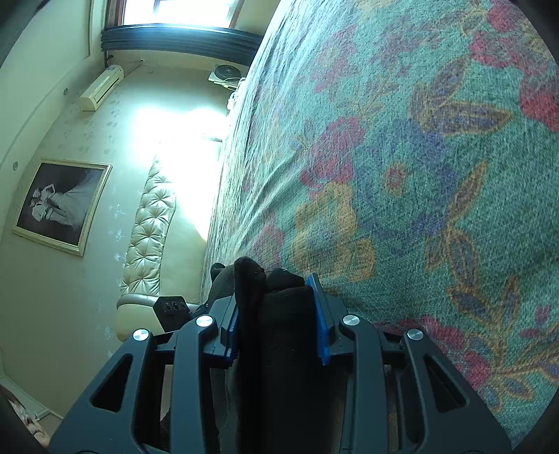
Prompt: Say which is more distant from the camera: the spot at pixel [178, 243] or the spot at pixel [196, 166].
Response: the spot at pixel [196, 166]

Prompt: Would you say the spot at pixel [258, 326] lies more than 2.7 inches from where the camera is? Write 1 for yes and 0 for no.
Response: 1

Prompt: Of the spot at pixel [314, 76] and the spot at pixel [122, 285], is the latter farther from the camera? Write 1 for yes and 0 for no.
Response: 1

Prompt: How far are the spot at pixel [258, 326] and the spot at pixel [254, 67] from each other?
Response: roughly 42.2 inches

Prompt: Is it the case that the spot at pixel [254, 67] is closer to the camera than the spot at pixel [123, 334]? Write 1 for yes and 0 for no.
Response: 1

